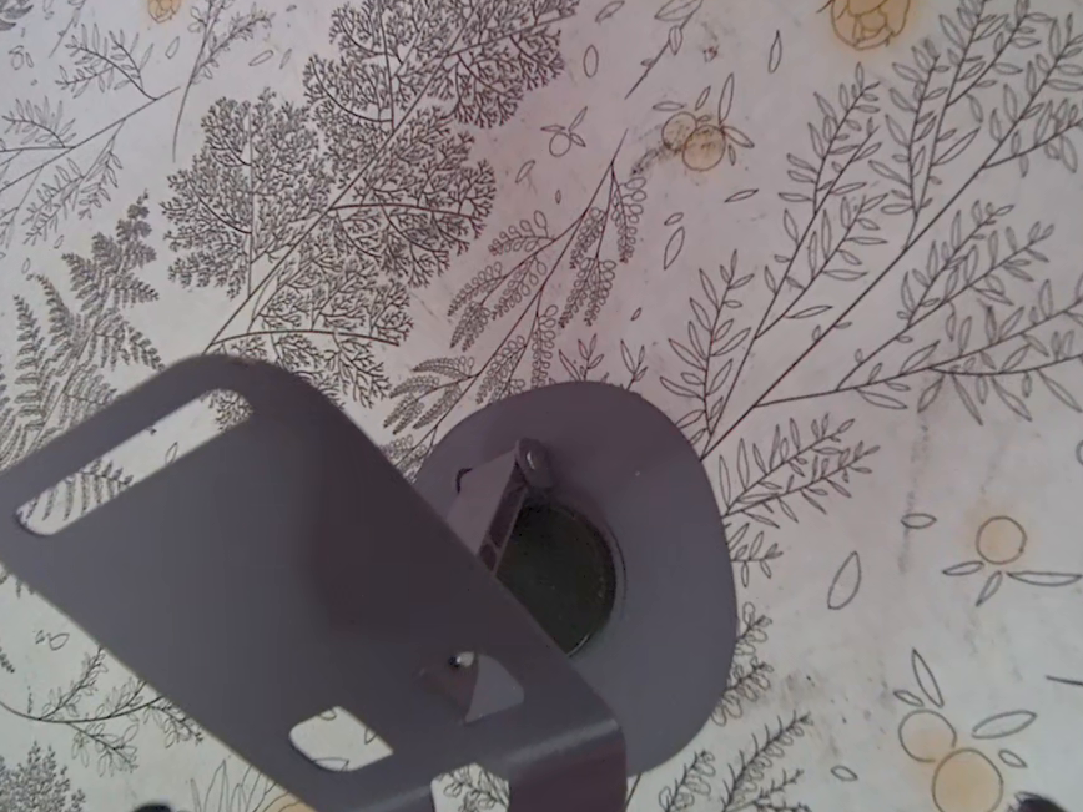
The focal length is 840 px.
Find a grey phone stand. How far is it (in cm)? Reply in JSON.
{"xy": [288, 585], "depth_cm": 11.5}
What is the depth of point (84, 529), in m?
0.111
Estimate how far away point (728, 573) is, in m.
0.176
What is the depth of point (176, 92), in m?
0.264
